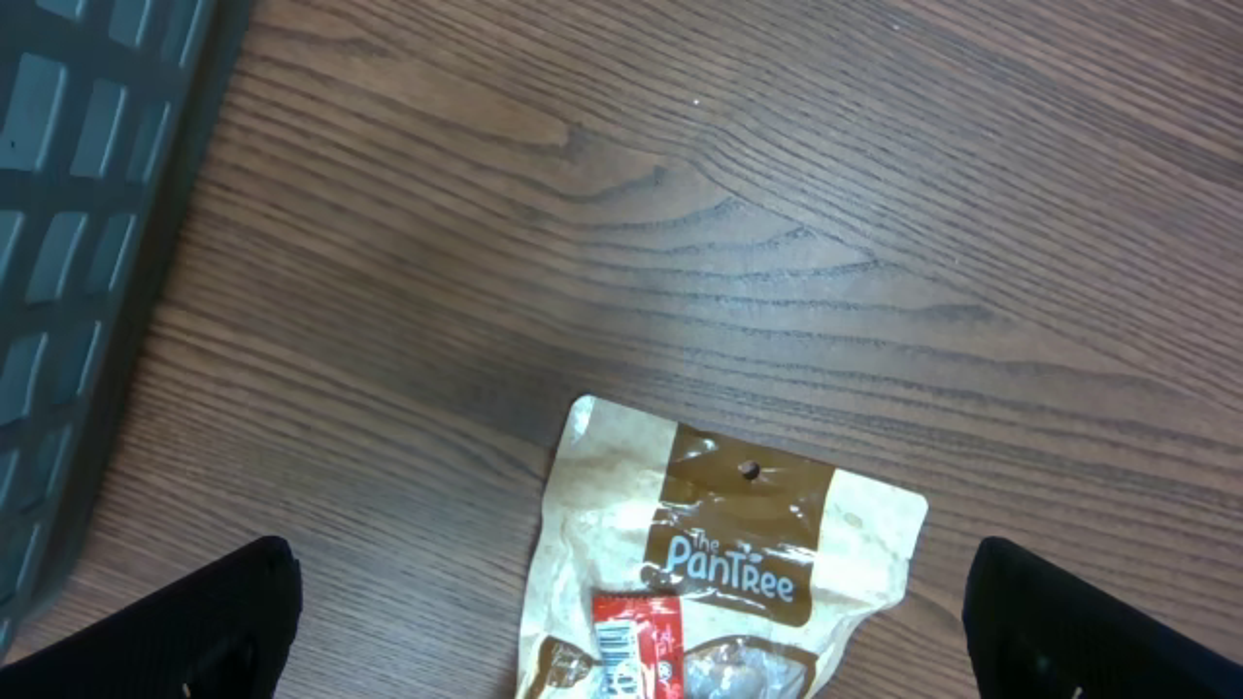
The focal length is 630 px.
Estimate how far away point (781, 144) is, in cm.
24.5
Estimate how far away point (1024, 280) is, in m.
0.258
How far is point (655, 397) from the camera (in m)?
0.258
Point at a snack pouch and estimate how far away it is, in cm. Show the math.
Pixel: (713, 532)
Endpoints: (539, 541), (851, 631)
Apparent size = sqrt((851 - 539)**2 + (631 - 541)**2) = 325 px
Physical size ~ 13.5 cm
Distance = focal length * physical size / apparent size = 630 * 13.5 / 325 = 26.2 cm
